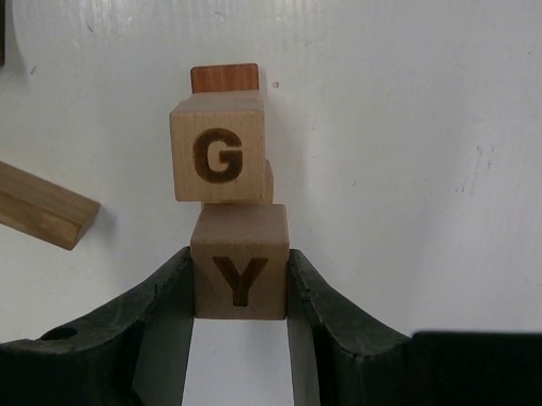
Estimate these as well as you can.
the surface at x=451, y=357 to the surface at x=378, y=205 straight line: 20 centimeters.
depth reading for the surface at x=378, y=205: 23 centimeters.
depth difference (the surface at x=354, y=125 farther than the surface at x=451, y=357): 18 centimeters.
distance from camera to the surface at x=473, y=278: 25 centimeters.
